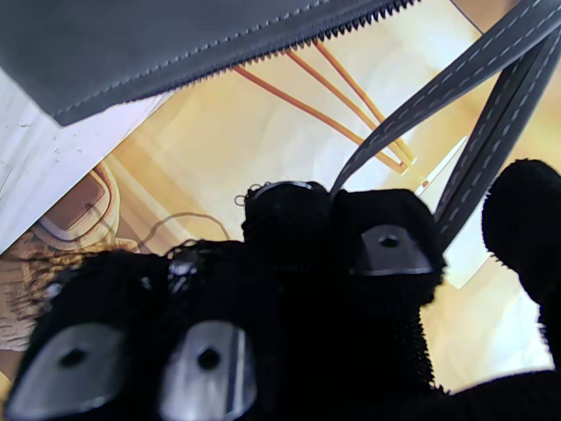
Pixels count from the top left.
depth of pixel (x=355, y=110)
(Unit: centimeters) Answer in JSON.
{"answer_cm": 52.1}
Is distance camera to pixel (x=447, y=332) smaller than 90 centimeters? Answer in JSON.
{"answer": true}
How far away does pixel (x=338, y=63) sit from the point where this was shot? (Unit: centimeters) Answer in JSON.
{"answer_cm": 53.2}
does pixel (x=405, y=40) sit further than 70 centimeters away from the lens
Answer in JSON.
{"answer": false}
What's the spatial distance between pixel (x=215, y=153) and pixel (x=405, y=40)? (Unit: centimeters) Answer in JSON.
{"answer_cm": 38.4}
